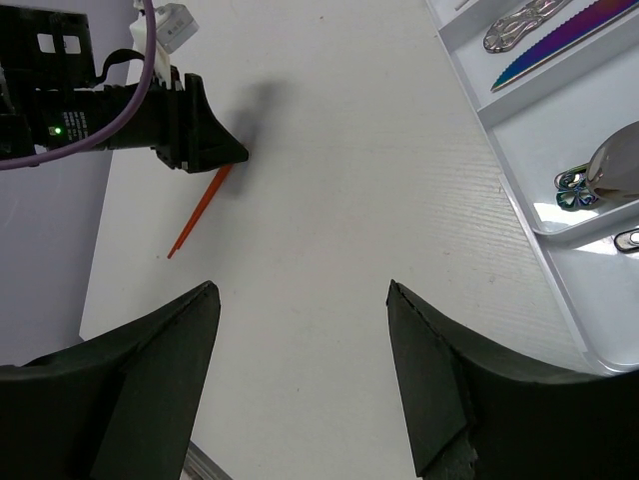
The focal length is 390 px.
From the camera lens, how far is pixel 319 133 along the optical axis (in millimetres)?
415

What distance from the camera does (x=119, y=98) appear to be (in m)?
0.363

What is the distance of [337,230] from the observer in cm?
38.5

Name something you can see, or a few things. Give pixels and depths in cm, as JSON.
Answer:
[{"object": "iridescent knife", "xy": [559, 45], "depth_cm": 27.0}, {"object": "tray wall", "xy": [519, 200], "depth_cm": 26.8}, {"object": "silver spoon", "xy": [614, 165], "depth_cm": 21.1}]

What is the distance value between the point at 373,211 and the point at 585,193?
0.543 ft

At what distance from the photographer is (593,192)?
0.221 m

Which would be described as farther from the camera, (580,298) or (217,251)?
(217,251)

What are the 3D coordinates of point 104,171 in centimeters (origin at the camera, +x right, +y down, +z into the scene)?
(-43.9, -15.2, 79.0)

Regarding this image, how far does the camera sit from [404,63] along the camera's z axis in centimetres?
35.7

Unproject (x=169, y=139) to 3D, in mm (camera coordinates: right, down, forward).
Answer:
(-155, -109, 400)

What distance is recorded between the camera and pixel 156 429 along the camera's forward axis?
9.2cm

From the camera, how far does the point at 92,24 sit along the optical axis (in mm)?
734

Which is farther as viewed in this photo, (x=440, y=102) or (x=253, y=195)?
(x=253, y=195)

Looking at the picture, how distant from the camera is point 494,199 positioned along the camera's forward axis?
0.962ft

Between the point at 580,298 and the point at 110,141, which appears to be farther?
the point at 110,141

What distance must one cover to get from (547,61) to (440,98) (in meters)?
0.082

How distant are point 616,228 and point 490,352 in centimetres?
21.7

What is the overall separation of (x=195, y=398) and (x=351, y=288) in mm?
255
